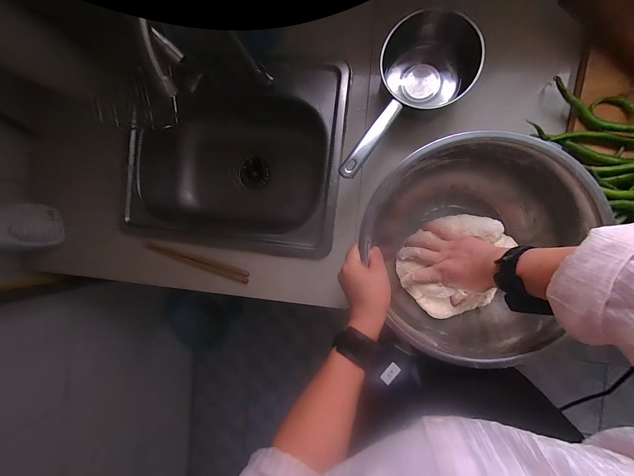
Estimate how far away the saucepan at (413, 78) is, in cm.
43.9
